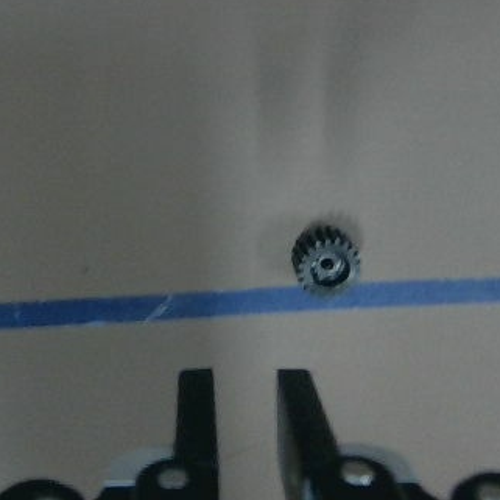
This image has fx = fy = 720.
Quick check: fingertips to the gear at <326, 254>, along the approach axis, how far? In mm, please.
About 81 millimeters.
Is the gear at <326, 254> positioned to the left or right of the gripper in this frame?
Right.
